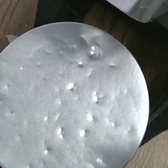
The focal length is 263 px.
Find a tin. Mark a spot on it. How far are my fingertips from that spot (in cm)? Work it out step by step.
Where the fingertips would meet: pixel (69, 162), depth ≈ 9.5 cm
Tin: pixel (63, 106), depth ≈ 12.7 cm
Forward = object depth - fingertip depth = 12.7 - 9.5 = 3.2 cm
Right of the fingertips ≈ -0.3 cm
Down from the fingertips ≈ -1.6 cm
Straight-line distance = √(forward² + right² + down²) = √(3.2² + (-0.3)² + (-1.6)²) = 3.6 cm
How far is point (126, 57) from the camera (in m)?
0.131
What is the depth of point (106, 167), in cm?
12.0
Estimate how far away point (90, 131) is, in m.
0.124
